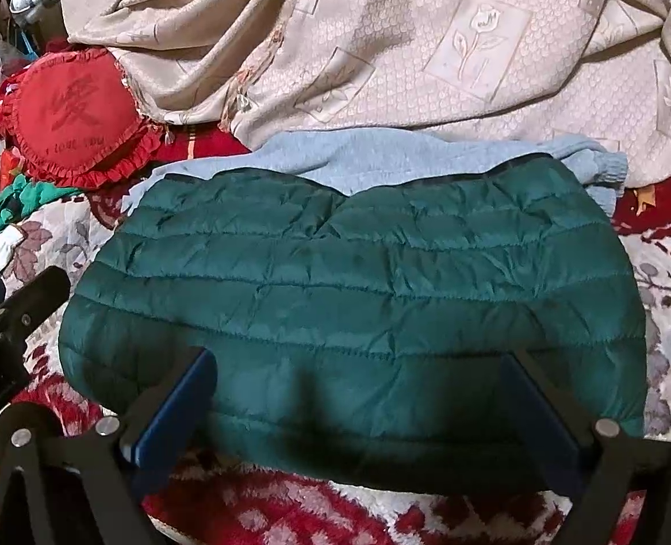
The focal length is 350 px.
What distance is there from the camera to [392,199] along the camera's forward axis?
28.1 centimetres

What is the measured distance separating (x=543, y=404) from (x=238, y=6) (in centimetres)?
65.1

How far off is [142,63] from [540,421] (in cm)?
75.4

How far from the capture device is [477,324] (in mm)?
182

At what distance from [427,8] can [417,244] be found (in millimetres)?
432

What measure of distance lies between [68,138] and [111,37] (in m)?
0.220

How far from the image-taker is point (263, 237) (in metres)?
0.246

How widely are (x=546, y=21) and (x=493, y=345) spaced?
47.2cm

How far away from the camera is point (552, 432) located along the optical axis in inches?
2.70

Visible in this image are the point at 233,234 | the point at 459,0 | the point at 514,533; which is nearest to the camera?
the point at 514,533

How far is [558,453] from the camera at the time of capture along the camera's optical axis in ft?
0.213

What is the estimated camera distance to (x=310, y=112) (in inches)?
20.17

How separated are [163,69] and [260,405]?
0.644 m

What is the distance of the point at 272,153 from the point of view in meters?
0.517

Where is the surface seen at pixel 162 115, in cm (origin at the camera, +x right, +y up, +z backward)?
(-32.5, 28.3, -55.1)

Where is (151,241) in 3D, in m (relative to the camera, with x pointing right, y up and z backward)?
(-0.167, 0.026, -0.289)

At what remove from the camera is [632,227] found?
0.339 metres

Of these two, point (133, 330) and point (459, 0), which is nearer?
point (133, 330)

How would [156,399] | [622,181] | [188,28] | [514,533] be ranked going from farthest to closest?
[188,28]
[622,181]
[514,533]
[156,399]

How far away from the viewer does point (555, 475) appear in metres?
0.064

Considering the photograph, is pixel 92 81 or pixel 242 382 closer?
pixel 242 382

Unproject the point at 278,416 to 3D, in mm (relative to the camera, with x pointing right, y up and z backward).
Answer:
(-31, -76, -175)
